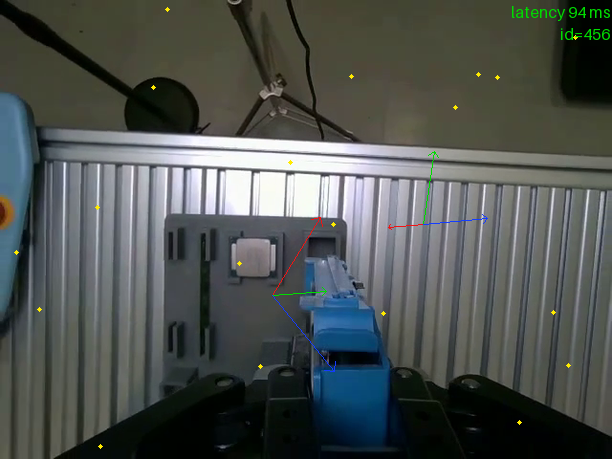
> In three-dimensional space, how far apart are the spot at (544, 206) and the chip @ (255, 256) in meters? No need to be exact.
0.34 m
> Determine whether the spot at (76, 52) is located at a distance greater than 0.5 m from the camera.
Yes
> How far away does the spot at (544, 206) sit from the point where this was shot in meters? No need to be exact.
0.43 m
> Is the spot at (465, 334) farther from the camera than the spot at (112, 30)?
No
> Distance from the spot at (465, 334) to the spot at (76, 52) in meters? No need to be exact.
0.90 m
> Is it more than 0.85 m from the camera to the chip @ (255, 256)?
No
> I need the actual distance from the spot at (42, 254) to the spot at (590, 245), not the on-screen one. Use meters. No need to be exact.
0.64 m
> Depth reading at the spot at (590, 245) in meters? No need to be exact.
0.43 m
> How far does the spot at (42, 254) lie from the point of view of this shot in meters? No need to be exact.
0.44 m
